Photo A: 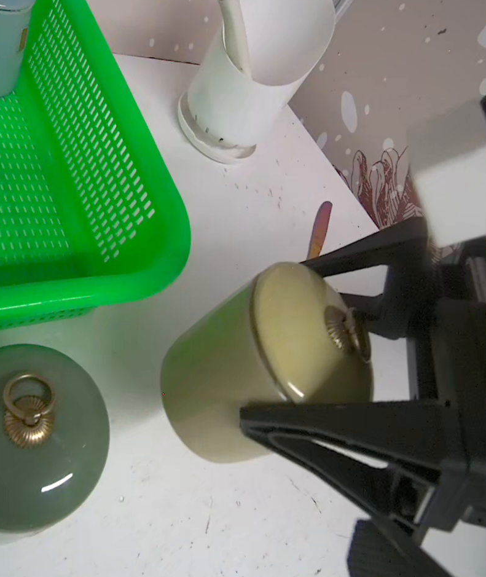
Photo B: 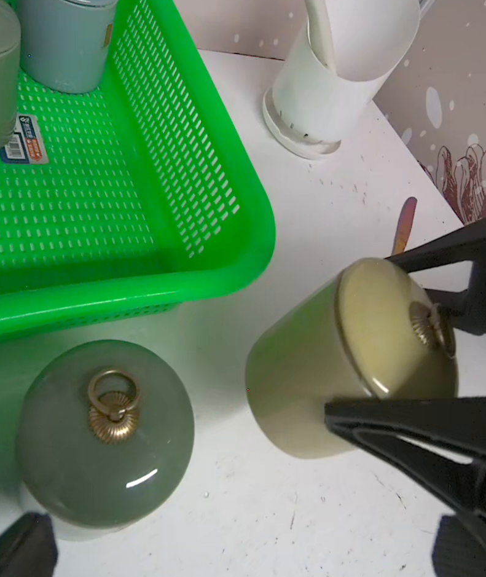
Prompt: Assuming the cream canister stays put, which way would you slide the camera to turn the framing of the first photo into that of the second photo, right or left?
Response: left

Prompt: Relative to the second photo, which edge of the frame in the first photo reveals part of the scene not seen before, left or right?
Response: right

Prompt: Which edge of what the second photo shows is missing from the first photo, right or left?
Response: left

